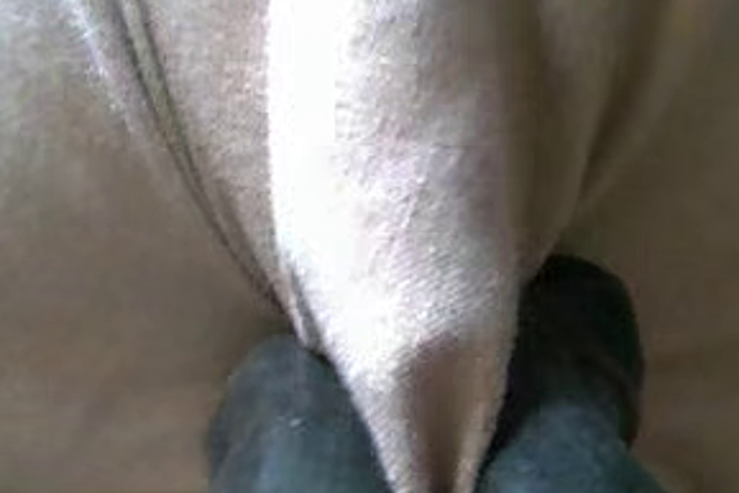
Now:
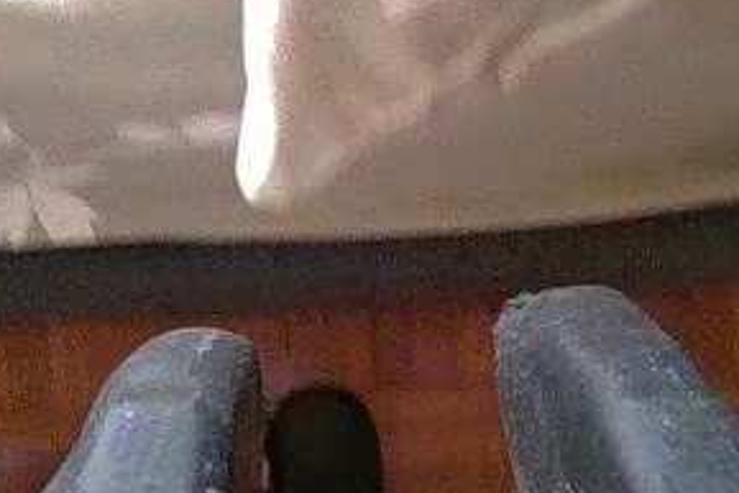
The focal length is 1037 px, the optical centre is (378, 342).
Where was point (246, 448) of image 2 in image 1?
on the gripper
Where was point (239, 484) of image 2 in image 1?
on the gripper
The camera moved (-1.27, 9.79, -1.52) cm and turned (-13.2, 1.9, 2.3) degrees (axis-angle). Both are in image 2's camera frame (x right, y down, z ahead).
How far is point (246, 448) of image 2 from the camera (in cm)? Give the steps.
Match in image 1: it moves with the camera, so can't triangulate
Depth by eye ≈ 7.8 cm
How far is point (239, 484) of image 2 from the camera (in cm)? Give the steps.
Match in image 1: it moves with the camera, so can't triangulate
Depth by eye ≈ 7.2 cm
